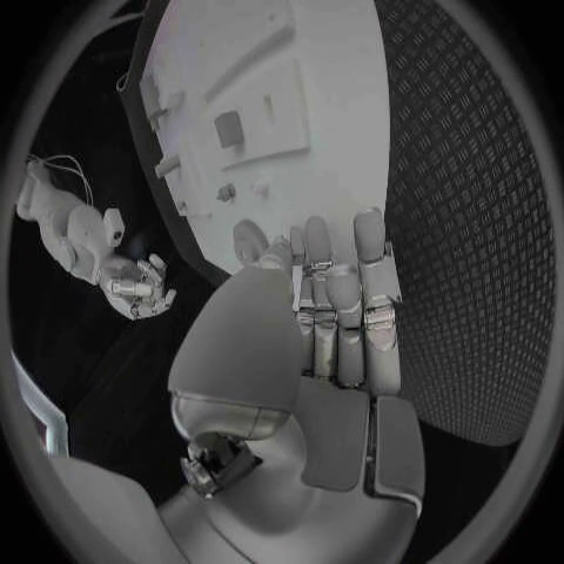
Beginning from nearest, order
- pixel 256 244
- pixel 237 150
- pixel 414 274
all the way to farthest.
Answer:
pixel 414 274
pixel 237 150
pixel 256 244

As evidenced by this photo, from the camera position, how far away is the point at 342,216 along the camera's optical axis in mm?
111

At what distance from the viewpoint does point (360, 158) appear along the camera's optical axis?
81mm

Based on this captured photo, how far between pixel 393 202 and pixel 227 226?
0.680ft

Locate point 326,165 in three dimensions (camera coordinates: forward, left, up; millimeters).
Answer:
(97, -29, 65)

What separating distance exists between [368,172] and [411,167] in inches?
1.12

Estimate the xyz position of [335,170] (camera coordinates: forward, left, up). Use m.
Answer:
(0.095, -0.035, 0.061)

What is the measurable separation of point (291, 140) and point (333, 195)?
0.04 metres

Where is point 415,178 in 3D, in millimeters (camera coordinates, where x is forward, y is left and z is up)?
(68, -80, 51)

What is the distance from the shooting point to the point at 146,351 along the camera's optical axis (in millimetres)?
932

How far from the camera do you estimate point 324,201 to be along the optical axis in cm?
11.3

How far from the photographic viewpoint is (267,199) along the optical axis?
0.14 meters

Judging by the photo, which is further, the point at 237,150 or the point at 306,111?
the point at 237,150

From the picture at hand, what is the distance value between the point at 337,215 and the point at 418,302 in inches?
3.64

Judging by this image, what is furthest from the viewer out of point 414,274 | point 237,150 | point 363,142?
point 237,150

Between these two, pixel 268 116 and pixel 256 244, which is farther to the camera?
pixel 256 244

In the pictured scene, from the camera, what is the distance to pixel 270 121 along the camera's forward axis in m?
0.09

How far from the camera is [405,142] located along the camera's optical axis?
0.201ft

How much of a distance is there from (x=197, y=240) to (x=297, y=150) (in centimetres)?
32.0

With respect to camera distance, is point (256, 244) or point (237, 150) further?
point (256, 244)

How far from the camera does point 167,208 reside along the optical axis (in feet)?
1.22

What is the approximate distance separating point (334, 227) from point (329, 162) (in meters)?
0.04

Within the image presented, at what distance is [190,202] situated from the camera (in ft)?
0.75
